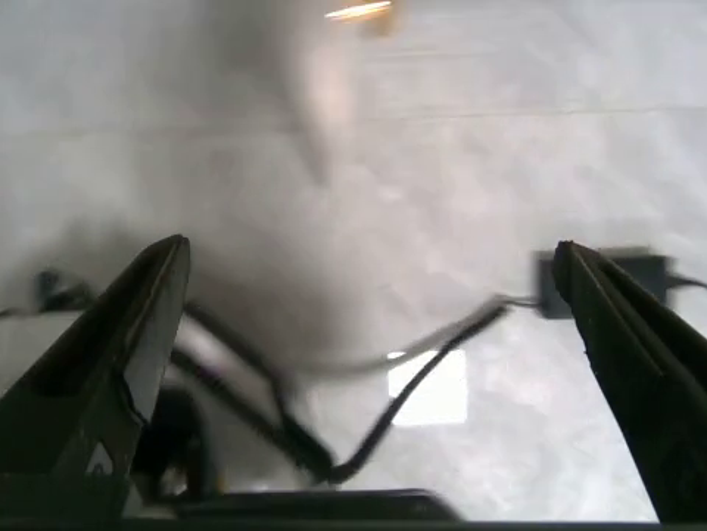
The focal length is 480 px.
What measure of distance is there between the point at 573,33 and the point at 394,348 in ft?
2.001

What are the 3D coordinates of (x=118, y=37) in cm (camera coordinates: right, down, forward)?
(-39.4, -38.2, 78.6)

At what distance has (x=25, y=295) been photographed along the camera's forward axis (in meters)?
0.795

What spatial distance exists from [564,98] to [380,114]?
0.312m

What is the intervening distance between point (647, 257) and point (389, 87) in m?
0.516

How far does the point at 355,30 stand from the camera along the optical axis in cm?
79.2

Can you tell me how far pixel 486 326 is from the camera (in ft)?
2.656

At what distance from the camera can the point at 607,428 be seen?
822 millimetres

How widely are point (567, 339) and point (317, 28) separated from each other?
66.6 cm

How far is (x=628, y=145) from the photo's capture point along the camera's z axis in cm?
81.7

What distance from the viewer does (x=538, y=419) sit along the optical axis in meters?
0.821

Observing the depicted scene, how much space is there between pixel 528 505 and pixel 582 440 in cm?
14.6

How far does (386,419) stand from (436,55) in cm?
61.9

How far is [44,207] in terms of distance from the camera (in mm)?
792

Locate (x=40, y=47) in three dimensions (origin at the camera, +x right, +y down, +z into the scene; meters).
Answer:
(-0.526, -0.366, 0.782)

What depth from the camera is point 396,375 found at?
82.0 cm

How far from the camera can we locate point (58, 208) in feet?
2.597

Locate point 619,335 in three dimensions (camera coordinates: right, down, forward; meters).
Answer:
(0.055, 0.015, 0.101)
